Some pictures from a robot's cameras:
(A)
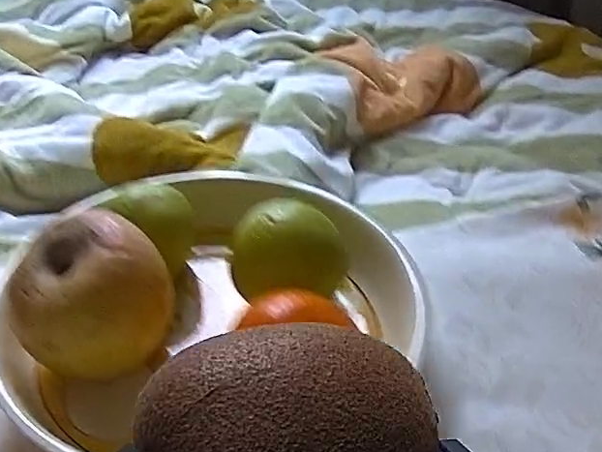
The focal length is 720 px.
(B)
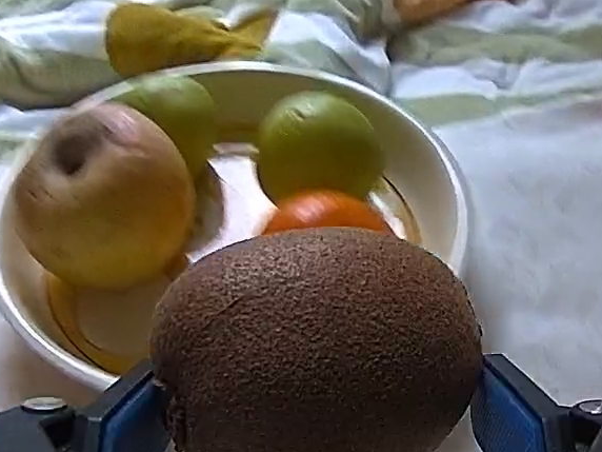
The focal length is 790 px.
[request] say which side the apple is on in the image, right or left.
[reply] left
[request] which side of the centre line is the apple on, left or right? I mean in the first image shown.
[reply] left
